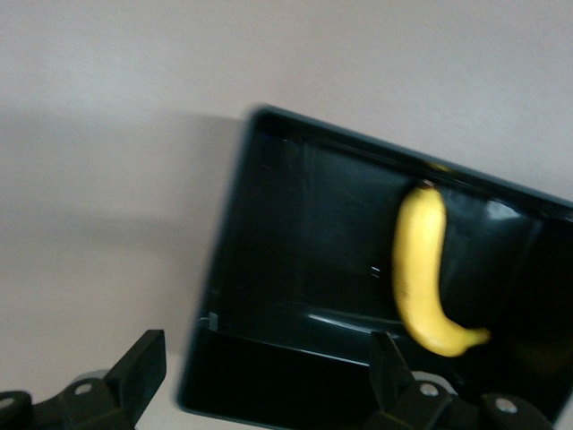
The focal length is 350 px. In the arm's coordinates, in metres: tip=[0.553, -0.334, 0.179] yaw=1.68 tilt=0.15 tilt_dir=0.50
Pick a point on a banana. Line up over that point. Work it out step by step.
Banana: pixel (421, 224)
Spot straight below the gripper: (267, 240)
Gap right in the picture ~ 0.138 m
Gap up in the picture ~ 0.020 m
Picture right, in the arm's axes = (cos(yaw), sin(yaw)) = (cos(1.68), sin(1.68)) = (-0.109, 0.994)
Picture up, in the arm's axes = (-sin(yaw), cos(yaw)) = (-0.994, -0.109)
Move = gap right * picture right + gap up * picture up = 0.138 * (-0.109, 0.994) + 0.020 * (-0.994, -0.109) = (-0.035, 0.135) m
Target = tip + move = (0.553, -0.334) + (-0.035, 0.135) = (0.518, -0.199) m
Distance to move = sqrt((-0.035)**2 + 0.135**2) = 0.139 m
Lined up before the move (within 0.02 m)? 0.139 >= 0.02, so no
